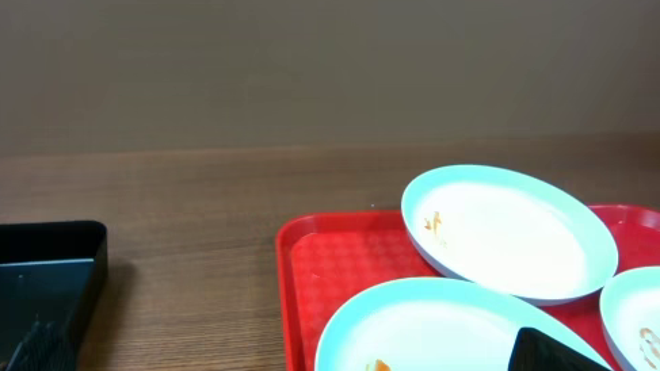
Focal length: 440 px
1. Is the camera more than 300 millimetres away from the surface at (164, 19)?
yes
2. How far from the camera would you say the surface at (227, 224) is in millimeters?
442
3. Work out how far the surface at (351, 77) is from the camera's viewpoint. In millimeters, please.
599
4. distance camera the surface at (354, 159)
In millimeters, please.
595
5. Who is nearer to the camera, the surface at (114, 203) or the surface at (244, 168)?
surface at (114, 203)
6. In this picture, how far from the camera is the surface at (380, 274) in millimeters?
385
7. Q: distance between the surface at (227, 224) and the surface at (164, 19) in millimeters?
265
